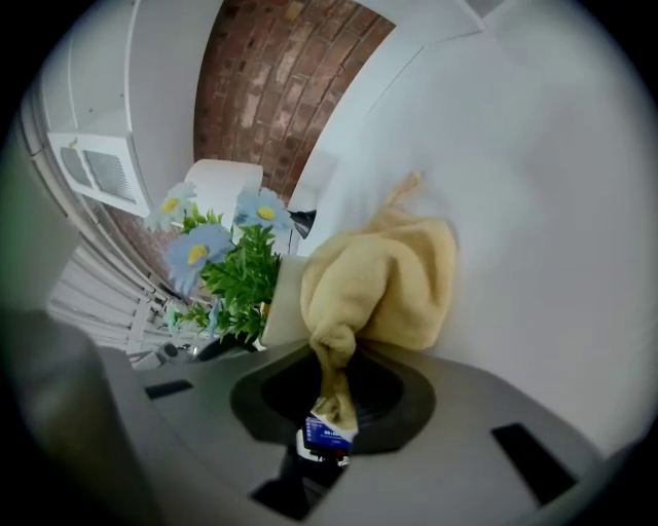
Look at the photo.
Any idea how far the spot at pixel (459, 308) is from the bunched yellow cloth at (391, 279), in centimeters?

roughly 5 centimeters

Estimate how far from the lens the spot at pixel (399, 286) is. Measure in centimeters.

roughly 11 centimeters

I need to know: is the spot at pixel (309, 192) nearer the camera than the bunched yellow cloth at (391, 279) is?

no

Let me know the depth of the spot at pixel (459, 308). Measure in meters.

roughly 0.07 meters

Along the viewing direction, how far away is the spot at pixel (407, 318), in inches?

roughly 4 inches

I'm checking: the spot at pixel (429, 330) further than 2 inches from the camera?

yes

